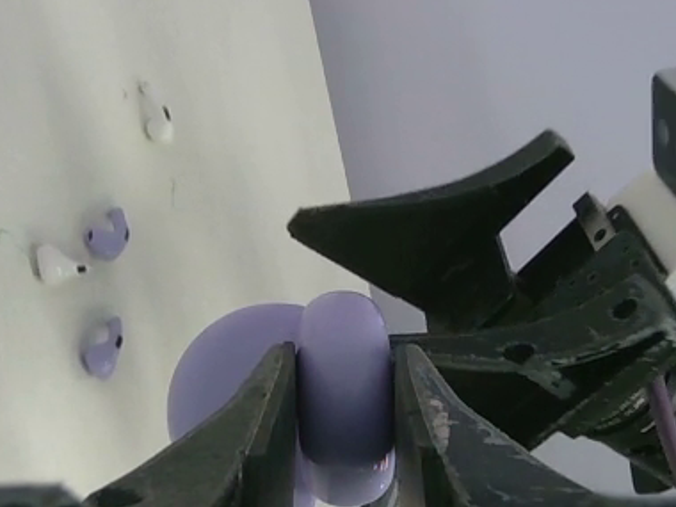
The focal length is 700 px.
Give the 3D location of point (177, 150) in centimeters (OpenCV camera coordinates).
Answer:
(-9.3, -5.9, 40.4)

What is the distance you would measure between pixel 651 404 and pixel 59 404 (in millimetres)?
229

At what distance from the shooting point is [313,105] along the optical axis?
26.43 inches

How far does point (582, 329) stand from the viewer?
20.2 centimetres

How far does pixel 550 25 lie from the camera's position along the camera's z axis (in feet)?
2.36

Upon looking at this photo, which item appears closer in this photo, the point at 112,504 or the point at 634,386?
the point at 112,504

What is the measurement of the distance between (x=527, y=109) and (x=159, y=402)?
545 mm

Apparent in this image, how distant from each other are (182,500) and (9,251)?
0.22m

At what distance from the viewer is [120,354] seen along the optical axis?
1.048 feet

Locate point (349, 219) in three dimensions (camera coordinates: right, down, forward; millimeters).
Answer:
(5, -14, 298)

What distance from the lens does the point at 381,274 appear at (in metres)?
0.31

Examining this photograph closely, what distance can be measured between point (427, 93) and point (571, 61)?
0.507 ft

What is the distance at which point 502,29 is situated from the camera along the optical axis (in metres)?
0.73

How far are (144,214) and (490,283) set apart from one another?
0.18m

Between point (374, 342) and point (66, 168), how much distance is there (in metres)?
0.21

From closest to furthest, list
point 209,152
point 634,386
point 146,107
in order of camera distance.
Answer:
point 634,386 → point 146,107 → point 209,152

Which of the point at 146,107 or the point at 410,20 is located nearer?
the point at 146,107

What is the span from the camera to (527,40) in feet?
2.40

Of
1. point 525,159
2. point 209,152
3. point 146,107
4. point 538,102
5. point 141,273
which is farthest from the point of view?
point 538,102

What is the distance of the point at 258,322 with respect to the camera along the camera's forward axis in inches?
6.52

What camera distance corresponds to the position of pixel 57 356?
282mm

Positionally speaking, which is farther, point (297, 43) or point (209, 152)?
point (297, 43)

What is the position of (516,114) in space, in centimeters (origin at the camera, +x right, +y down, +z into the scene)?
(19.3, -15.0, 74.8)
